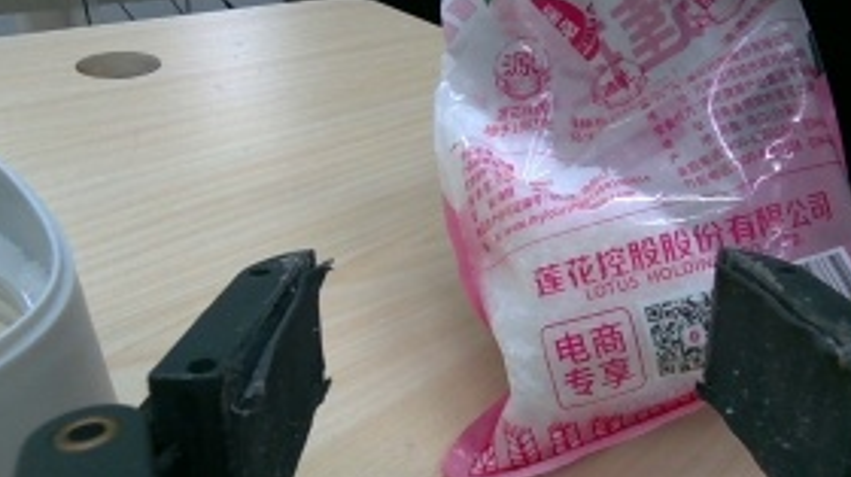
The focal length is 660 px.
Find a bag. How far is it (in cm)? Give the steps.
Position in the image: (642, 186)
Opposite edges: (443, 186), (847, 174)
Apparent size = √((847 − 443)² + (186 − 174)²) = 404 px
Actual size ≈ 12.6 cm
Depth = focal length × actual size / apparent size = 660 × 12.6 / 404 = 20.6 cm
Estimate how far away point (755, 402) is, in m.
0.090
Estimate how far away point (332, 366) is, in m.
0.221
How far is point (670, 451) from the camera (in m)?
0.208
